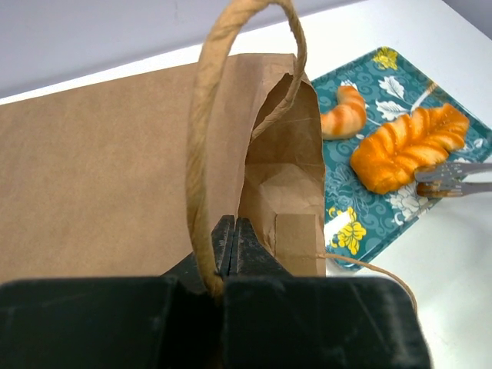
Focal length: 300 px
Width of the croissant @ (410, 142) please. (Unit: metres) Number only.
0.077
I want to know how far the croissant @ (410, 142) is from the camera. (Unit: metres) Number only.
0.436
